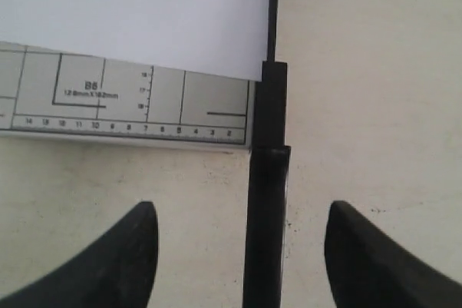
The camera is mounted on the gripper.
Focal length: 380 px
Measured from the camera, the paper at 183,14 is 24 cm away.
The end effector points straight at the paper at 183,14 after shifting 4 cm left and 5 cm up.
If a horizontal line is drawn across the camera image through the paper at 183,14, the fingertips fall below it.
